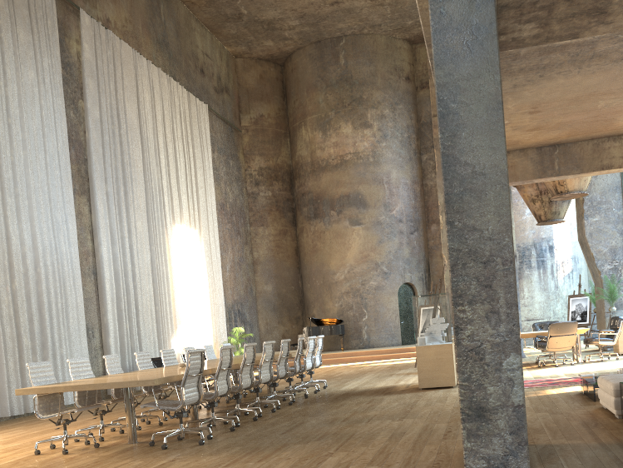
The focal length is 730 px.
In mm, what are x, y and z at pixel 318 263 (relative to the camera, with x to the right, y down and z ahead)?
(280, 1114, 27507)

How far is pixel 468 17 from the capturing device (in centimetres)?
533

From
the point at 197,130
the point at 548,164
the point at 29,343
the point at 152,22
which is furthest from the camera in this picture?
the point at 197,130

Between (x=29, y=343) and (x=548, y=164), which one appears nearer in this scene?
(x=548, y=164)

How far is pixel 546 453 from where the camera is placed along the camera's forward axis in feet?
18.0

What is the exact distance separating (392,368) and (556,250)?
9.99 metres

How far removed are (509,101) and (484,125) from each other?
496 cm

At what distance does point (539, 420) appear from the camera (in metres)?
7.23

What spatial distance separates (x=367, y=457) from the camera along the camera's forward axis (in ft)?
19.5

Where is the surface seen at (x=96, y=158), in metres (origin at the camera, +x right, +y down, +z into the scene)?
(-4.83, -1.65, 16.98)

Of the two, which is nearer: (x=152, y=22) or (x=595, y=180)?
(x=595, y=180)

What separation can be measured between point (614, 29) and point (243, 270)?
21.3 metres

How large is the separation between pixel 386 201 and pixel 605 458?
22.1 metres

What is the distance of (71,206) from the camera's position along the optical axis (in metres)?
15.6

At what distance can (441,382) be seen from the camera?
11649 mm

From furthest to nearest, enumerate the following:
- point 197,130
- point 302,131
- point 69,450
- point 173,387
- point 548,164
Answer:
point 302,131 > point 197,130 > point 548,164 > point 173,387 > point 69,450

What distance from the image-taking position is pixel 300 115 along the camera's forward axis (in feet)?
93.5

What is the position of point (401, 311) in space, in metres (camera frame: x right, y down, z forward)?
(3.31, 2.82, 26.85)

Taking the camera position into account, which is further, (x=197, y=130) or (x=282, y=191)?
(x=282, y=191)

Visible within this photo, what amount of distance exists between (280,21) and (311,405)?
716 inches

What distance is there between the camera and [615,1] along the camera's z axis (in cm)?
558

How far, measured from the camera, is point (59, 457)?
7.46m

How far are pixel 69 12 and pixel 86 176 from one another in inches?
141
